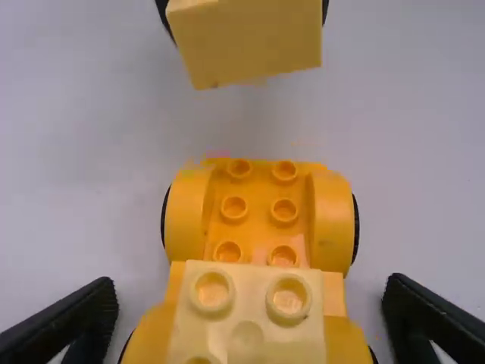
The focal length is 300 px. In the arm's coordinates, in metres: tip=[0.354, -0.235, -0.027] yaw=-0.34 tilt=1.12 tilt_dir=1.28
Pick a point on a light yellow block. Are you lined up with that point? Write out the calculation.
Light yellow block: pixel (246, 307)
Spot straight below the gripper: (250, 292)
Offset right in the picture ≈ 0.002 m
Offset up in the picture ≈ -0.013 m
Picture right, in the arm's axes = (cos(yaw), sin(yaw)) = (cos(-0.34), sin(-0.34)) = (0.943, -0.333)
Picture up, in the arm's axes = (-sin(yaw), cos(yaw)) = (0.333, 0.943)
Move = offset right · picture right + offset up · picture up = 0.002 · (0.943, -0.333) + (-0.013) · (0.333, 0.943) = (-0.002, -0.013) m
New position = tip + move = (0.354, -0.235) + (-0.002, -0.013) = (0.352, -0.248) m
Length of the move = √((-0.002)² + (-0.013)²) = 0.013 m
Lined up (within 0.02 m)? 0.013 < 0.02, so yes
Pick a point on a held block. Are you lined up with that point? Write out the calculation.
Held block: pixel (246, 37)
Spot straight below the gripper: (250, 292)
Offset right in the picture ≈ 0.005 m
Offset up in the picture ≈ 0.042 m
Picture right, in the arm's axes = (cos(yaw), sin(yaw)) = (cos(-0.34), sin(-0.34)) = (0.943, -0.333)
Picture up, in the arm's axes = (-sin(yaw), cos(yaw)) = (0.333, 0.943)
Move = offset right · picture right + offset up · picture up = 0.005 · (0.943, -0.333) + 0.042 · (0.333, 0.943) = (0.019, 0.038) m
New position = tip + move = (0.354, -0.235) + (0.019, 0.038) = (0.373, -0.197) m
Length of the move = √(0.019² + 0.038²) = 0.042 m
Lined up (within 0.02 m)? 0.042 ≥ 0.02, so no
